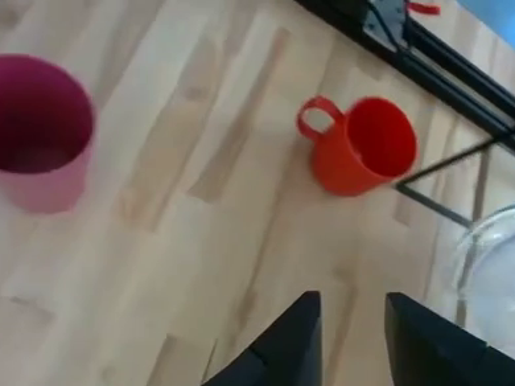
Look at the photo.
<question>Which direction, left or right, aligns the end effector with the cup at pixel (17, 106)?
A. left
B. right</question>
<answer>A.</answer>
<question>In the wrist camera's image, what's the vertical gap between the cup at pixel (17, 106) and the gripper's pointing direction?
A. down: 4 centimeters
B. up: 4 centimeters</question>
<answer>B.</answer>
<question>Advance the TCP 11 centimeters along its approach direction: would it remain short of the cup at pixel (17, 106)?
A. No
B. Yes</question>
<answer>B.</answer>
